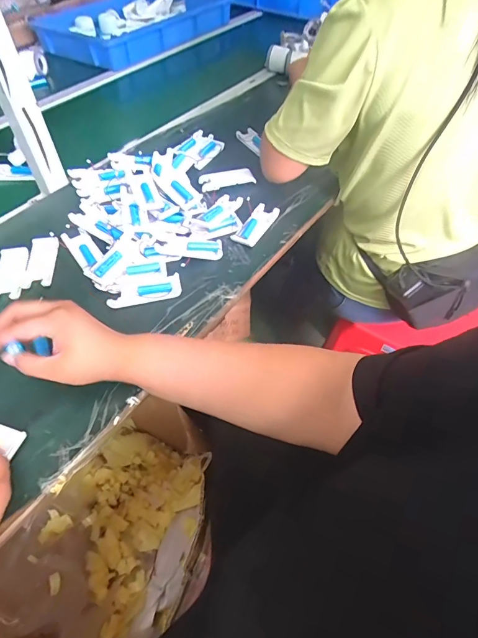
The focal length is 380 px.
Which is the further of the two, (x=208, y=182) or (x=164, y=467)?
(x=164, y=467)

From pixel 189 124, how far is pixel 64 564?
891 mm

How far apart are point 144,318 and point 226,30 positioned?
1.357 metres

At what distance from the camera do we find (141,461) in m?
0.870

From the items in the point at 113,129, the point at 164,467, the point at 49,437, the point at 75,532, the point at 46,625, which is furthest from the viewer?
the point at 113,129

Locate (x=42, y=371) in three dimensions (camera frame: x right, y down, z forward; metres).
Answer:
(-0.213, 0.057, 0.416)

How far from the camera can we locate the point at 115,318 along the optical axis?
539 millimetres

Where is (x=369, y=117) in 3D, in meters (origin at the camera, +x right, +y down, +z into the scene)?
(0.187, -0.287, 0.548)

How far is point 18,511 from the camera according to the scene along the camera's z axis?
38.3 cm

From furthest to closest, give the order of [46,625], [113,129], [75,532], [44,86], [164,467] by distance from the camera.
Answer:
[113,129] > [44,86] > [164,467] > [75,532] > [46,625]

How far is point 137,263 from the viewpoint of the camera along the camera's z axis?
1.962 ft

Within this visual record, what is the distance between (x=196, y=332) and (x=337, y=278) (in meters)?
0.400

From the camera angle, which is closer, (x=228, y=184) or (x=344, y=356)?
(x=344, y=356)

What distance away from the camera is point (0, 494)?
0.359 metres

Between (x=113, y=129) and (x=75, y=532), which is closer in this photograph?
(x=75, y=532)

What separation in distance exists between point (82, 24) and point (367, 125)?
114.0 cm

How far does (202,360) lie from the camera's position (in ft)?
1.430

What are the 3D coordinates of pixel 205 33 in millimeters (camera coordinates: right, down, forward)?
(-114, -975, 1309)

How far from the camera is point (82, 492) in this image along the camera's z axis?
2.694 ft

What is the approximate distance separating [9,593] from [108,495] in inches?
9.91

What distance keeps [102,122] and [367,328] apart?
1072 millimetres

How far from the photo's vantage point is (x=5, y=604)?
1.862 ft

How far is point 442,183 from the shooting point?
2.107 feet
